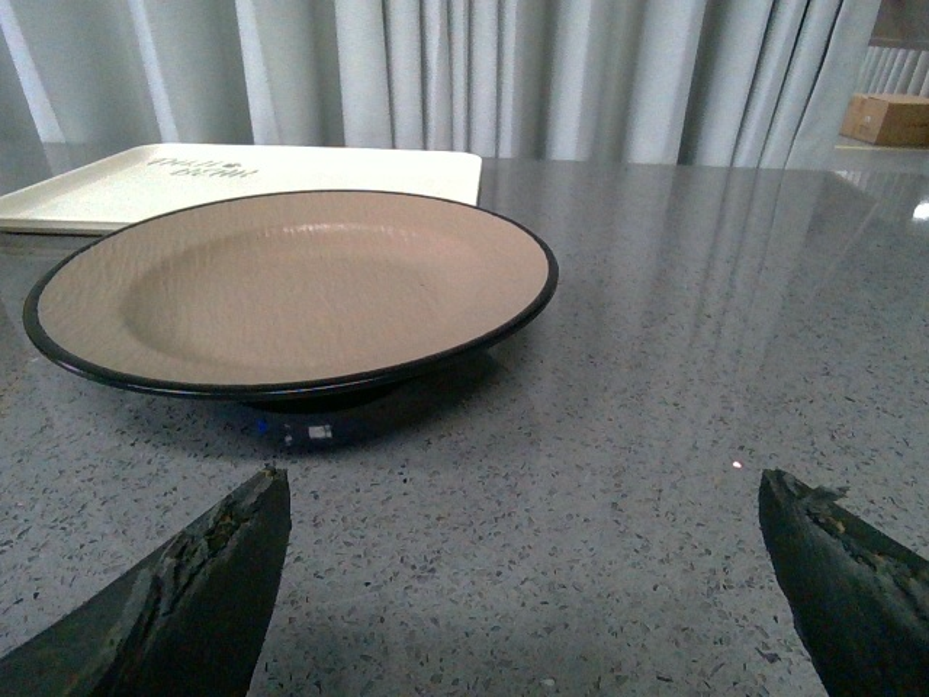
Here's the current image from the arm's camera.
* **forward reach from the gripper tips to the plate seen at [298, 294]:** 198 mm
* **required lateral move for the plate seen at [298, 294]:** left
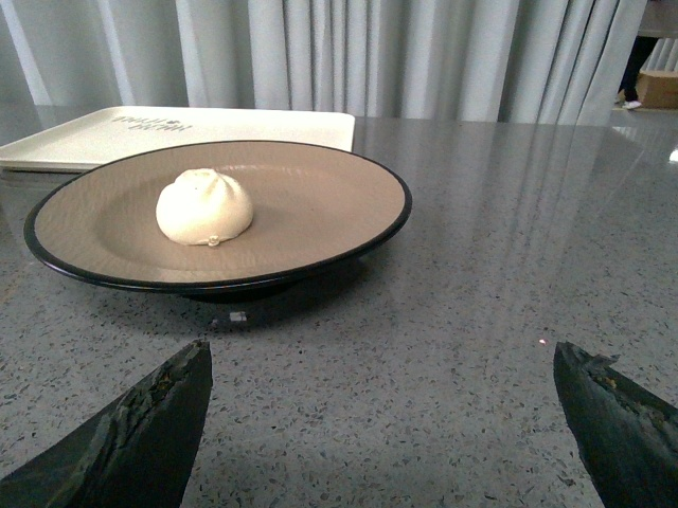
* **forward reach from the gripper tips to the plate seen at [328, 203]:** 205 mm
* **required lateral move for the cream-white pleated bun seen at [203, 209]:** left
